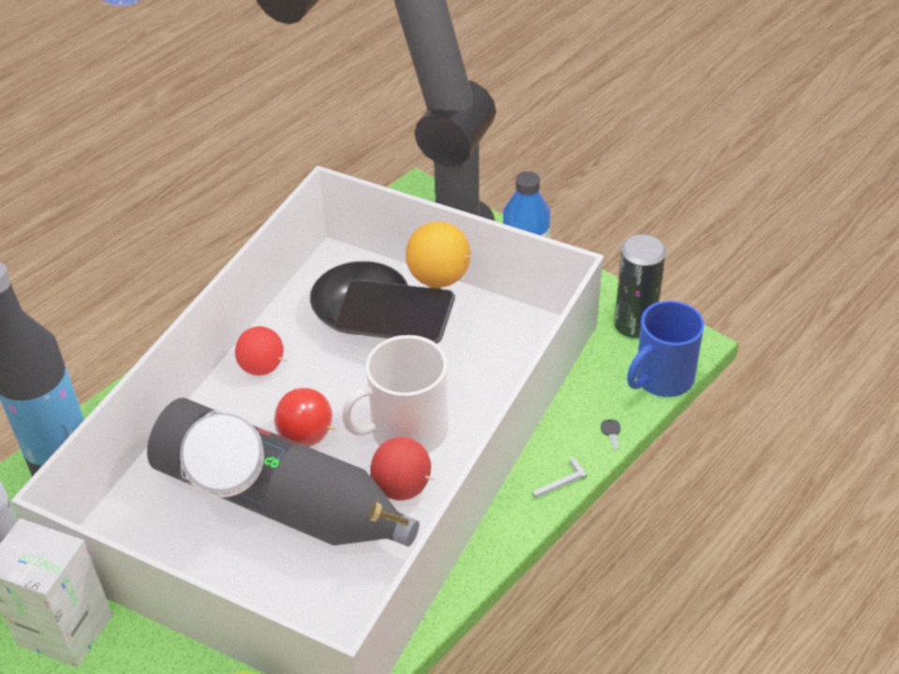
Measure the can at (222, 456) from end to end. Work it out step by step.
Actual size ≈ 8.7 cm
Opposite edges: (203, 417), (240, 492)
Size in the image = √((240 - 203)² + (492 - 417)²) = 84 px
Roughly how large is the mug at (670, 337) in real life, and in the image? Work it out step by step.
Actual size ≈ 11.5 cm
Opposite edges: (656, 395), (680, 302)
Size in the image = √((680 - 656)² + (395 - 302)²) = 96 px
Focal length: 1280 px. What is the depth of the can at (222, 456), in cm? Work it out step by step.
Depth = focal length × actual size / size in the image = 1280 × 8.7 / 84 = 132.6 cm
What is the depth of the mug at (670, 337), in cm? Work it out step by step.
Depth = focal length × actual size / size in the image = 1280 × 11.5 / 96 = 153.3 cm
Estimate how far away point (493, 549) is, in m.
1.39
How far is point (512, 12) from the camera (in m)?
3.31
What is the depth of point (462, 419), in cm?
151.0
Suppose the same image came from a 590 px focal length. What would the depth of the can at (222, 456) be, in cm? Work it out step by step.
Depth = focal length × actual size / size in the image = 590 × 8.7 / 84 = 61.1 cm
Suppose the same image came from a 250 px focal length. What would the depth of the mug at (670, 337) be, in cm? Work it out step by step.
Depth = focal length × actual size / size in the image = 250 × 11.5 / 96 = 29.9 cm
